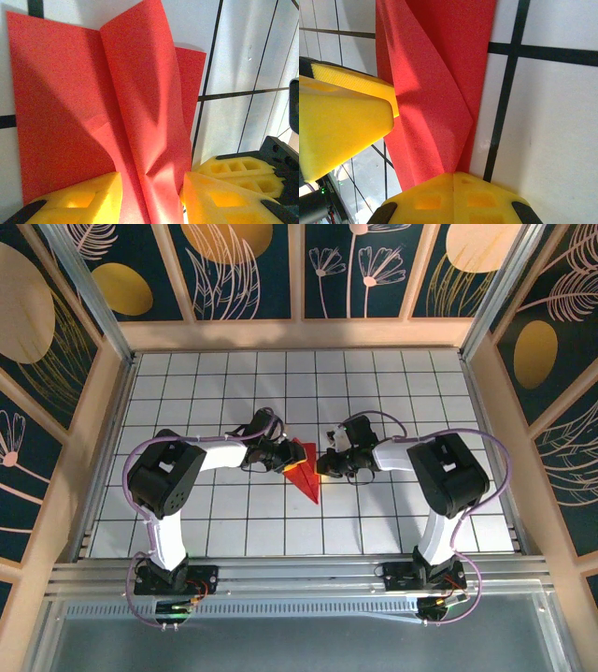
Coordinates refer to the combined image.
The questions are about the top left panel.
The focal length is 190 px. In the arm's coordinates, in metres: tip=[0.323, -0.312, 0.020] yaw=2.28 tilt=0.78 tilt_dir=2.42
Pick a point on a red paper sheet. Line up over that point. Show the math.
Red paper sheet: at (60, 102)
Spot straight below the gripper: (148, 177)
Offset right in the image ~ -0.033 m
Offset up in the image ~ 0.046 m
Image right, in the arm's axes = (cos(yaw), sin(yaw)) = (cos(2.28), sin(2.28)) = (-0.651, 0.759)
Image up, in the arm's axes = (-sin(yaw), cos(yaw)) = (-0.759, -0.651)
Move = offset right * image right + offset up * image up = -0.033 * (-0.651, 0.759) + 0.046 * (-0.759, -0.651) = (-0.013, -0.055) m
New position = tip + move = (0.323, -0.312) + (-0.013, -0.055) = (0.310, -0.367) m
Distance to move = sqrt((-0.013)**2 + (-0.055)**2) = 0.057 m
Lined up before moving (within 0.02 m)? 0.057 >= 0.02, so no
